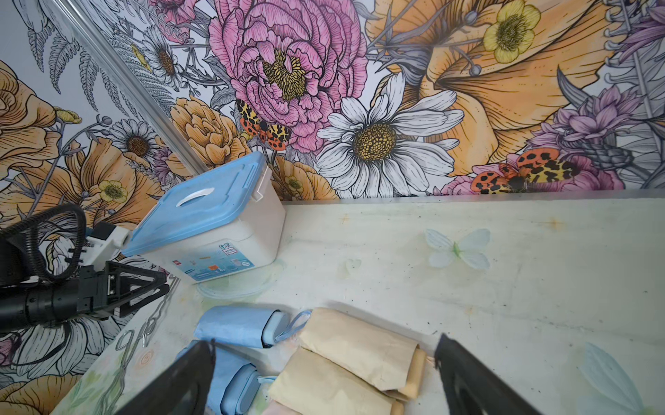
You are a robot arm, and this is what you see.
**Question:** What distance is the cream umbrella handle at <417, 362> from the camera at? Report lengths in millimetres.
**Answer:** 290 millimetres

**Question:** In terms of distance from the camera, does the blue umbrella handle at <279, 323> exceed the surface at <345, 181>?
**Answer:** no

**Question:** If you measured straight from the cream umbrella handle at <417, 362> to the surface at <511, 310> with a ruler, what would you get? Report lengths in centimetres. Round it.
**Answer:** 15 centimetres

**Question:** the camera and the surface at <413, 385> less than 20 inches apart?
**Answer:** yes

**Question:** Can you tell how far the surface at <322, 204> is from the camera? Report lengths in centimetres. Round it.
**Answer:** 65 centimetres

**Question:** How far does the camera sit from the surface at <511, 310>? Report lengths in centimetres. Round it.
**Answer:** 32 centimetres

